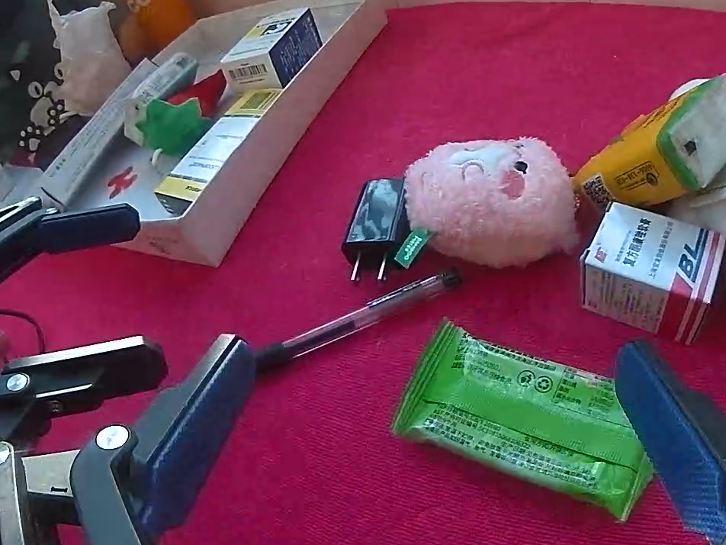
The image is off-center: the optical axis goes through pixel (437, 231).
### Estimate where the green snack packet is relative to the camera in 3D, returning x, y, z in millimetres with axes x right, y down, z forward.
(28, 68, 145)

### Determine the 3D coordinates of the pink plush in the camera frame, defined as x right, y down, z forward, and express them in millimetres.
(20, -7, 182)

